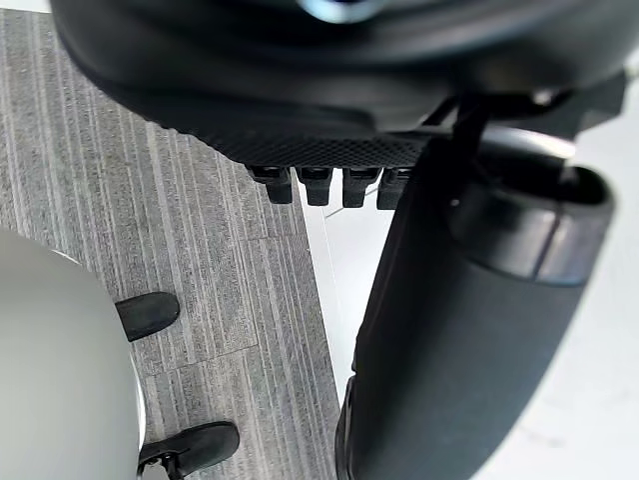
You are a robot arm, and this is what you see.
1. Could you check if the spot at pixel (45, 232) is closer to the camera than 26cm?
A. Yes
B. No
B. No
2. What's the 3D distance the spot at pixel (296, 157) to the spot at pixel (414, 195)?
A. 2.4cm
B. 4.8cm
B. 4.8cm
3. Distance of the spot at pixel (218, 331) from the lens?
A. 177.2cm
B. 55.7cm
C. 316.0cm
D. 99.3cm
B. 55.7cm
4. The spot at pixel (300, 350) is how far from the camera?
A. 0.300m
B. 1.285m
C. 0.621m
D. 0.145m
C. 0.621m
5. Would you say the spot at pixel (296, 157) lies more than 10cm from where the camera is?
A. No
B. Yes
A. No
